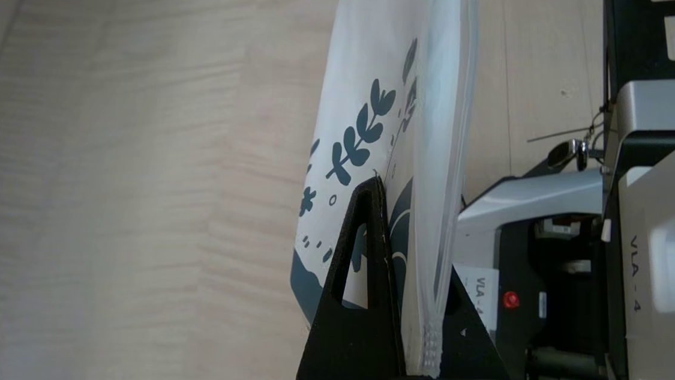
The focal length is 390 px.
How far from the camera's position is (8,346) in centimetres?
24.1

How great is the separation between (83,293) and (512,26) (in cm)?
121.2

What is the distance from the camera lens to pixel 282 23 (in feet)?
0.902

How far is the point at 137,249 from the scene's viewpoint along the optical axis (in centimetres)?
24.2

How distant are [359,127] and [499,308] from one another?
0.616 m

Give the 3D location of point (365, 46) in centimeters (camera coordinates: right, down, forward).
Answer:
(1.1, -5.8, 16.0)

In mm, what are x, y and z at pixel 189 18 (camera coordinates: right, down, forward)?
(-110, -127, 297)

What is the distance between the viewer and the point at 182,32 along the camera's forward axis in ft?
0.967

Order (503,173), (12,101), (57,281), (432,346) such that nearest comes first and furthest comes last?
(432,346) → (57,281) → (12,101) → (503,173)

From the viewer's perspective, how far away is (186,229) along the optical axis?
0.784 feet

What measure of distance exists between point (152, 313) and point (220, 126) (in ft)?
0.399

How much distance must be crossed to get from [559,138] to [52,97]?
1045 millimetres

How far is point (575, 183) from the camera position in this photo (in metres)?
0.674

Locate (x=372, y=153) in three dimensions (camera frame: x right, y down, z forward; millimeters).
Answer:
(12, -12, 137)

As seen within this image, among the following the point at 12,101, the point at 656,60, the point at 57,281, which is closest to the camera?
the point at 57,281

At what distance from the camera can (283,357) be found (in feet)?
0.659

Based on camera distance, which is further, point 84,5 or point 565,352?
point 565,352

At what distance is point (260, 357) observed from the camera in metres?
0.203

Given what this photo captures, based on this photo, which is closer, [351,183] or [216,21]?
[351,183]

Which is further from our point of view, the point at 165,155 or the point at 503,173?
the point at 503,173

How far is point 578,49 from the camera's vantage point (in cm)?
104.8

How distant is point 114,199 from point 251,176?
9.6 centimetres

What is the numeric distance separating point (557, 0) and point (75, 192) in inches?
50.59
